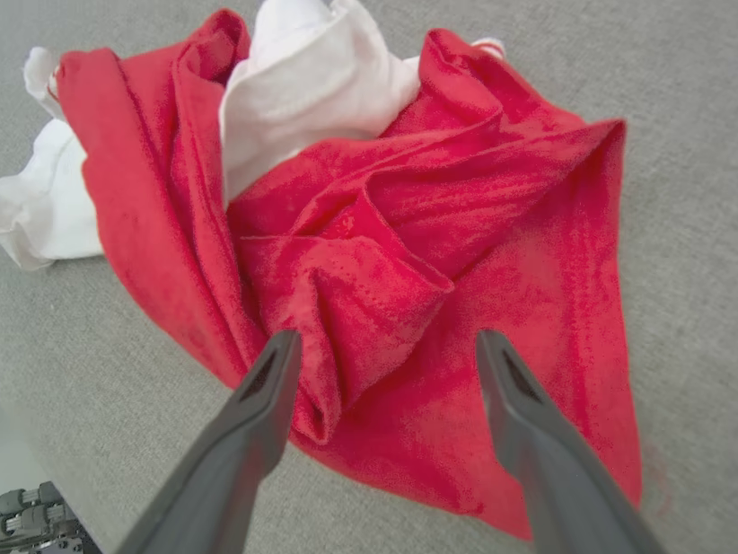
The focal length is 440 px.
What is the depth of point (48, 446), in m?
0.211
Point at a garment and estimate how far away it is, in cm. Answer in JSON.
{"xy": [469, 224], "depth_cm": 13.1}
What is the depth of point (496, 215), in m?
0.131
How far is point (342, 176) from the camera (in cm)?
12.7
